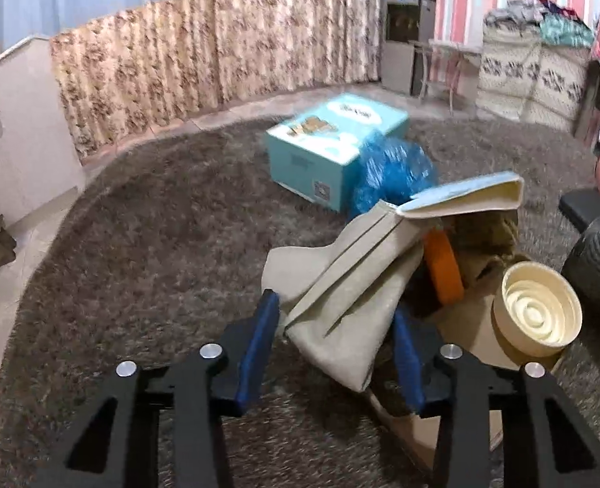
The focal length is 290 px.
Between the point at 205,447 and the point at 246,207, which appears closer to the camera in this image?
the point at 205,447

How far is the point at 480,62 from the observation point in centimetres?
162.5

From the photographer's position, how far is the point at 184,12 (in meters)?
1.38

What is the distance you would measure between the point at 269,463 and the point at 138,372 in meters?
0.07

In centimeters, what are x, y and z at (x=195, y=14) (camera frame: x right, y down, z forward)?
(-76.8, -152.1, 143.7)

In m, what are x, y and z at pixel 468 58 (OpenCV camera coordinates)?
(1.336, -1.490, 1.721)

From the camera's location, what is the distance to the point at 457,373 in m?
0.06

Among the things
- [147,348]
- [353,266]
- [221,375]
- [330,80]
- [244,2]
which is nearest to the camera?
[221,375]

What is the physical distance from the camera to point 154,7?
125.3 cm

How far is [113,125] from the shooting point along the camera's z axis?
1.60 metres

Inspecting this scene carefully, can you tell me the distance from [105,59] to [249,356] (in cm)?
212.8

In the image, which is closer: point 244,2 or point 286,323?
point 286,323

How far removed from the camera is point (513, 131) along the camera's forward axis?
30.4 cm

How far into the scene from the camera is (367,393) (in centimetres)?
11.7

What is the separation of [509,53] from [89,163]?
2895 mm

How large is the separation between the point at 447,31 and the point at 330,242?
282.1cm

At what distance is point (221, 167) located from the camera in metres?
0.26

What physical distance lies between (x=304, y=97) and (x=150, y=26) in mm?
1374

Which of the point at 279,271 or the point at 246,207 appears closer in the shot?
the point at 279,271

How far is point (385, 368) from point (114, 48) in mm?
2149

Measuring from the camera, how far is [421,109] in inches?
78.16

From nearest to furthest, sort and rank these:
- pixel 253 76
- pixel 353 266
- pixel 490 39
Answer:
pixel 353 266 → pixel 490 39 → pixel 253 76

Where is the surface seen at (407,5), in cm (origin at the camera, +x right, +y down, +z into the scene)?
(88.4, -206.6, 178.6)
